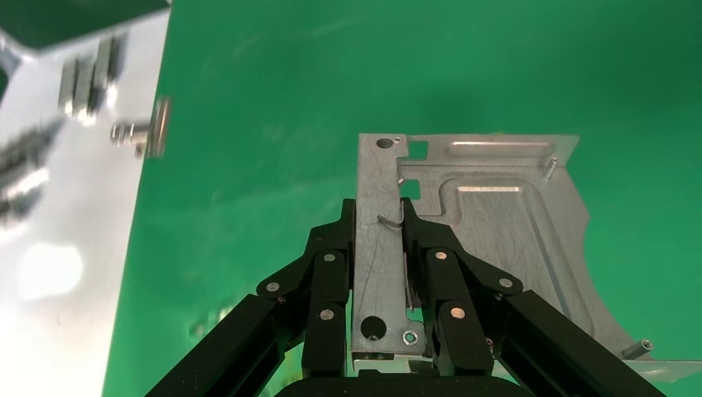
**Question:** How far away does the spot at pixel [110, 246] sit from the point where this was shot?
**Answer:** 19.9 inches

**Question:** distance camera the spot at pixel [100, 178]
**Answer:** 21.6 inches

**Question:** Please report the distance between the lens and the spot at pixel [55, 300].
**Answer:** 19.4 inches

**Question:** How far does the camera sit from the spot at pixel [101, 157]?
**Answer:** 22.1 inches

